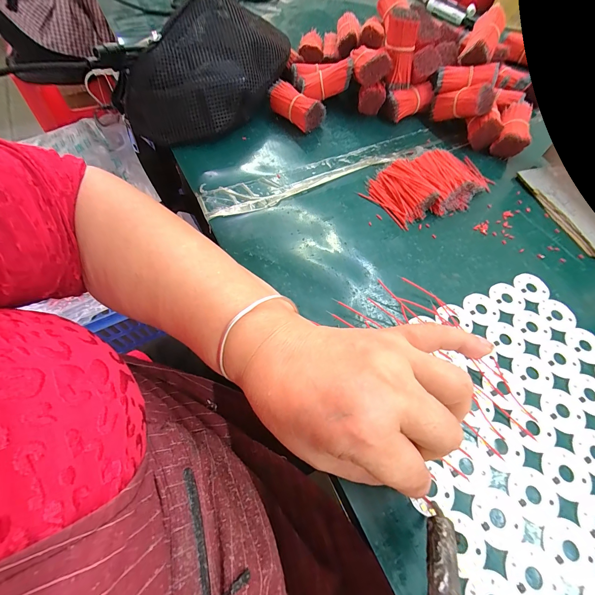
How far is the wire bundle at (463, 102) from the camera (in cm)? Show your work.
Opposite edges: (430, 110), (495, 97)
True size ~ 8.3 cm
Size in the image = sqrt((495 - 430)**2 + (110 - 97)**2) = 66 px
Focal length ~ 290 px
Distance = focal length * true size / size in the image = 290 * 8.3 / 66 = 36.5 cm
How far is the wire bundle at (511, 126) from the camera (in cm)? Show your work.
Opposite edges: (524, 100), (503, 159)
True size ~ 7.9 cm
Size in the image = sqrt((524 - 503)**2 + (159 - 100)**2) = 63 px
Distance = focal length * true size / size in the image = 290 * 7.9 / 63 = 36.4 cm
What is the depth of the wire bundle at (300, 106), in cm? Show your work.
Opposite edges: (270, 88), (320, 123)
True size ~ 7.9 cm
Size in the image = sqrt((320 - 270)**2 + (123 - 88)**2) = 61 px
Distance = focal length * true size / size in the image = 290 * 7.9 / 61 = 37.6 cm
